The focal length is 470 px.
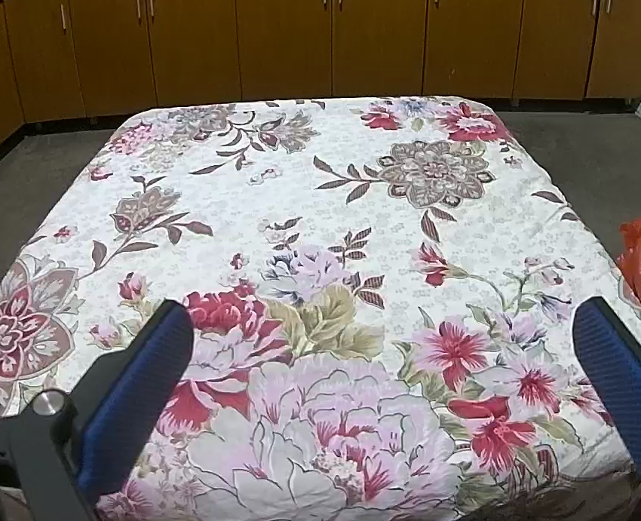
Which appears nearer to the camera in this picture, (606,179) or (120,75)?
(606,179)

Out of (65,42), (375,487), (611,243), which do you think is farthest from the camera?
(65,42)

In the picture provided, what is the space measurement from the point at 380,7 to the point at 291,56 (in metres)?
0.404

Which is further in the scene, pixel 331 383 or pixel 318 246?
pixel 318 246

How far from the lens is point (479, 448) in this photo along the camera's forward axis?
0.240 metres

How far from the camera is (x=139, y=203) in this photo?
1.524 feet

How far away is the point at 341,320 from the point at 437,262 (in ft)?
0.328

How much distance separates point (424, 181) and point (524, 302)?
0.635ft

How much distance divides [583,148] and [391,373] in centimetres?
170.7

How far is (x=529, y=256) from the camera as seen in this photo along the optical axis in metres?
0.365

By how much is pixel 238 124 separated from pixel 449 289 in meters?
0.394

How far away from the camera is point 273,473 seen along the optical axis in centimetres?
24.0

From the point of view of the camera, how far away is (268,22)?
1620mm

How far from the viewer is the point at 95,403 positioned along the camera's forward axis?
0.079m

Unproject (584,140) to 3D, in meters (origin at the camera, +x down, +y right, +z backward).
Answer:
(-0.466, 1.080, -1.634)

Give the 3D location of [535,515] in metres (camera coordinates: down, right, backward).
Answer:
(0.172, 0.128, -0.244)

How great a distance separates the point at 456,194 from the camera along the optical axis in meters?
0.448

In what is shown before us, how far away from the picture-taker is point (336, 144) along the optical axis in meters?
0.548

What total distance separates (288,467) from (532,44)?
1.970m

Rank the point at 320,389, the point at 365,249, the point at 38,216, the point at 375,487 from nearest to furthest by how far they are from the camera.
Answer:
1. the point at 375,487
2. the point at 320,389
3. the point at 365,249
4. the point at 38,216

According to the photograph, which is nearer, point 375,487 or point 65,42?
point 375,487

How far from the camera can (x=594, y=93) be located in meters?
1.788

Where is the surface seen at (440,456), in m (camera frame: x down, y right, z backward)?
(0.114, 0.063, -0.241)
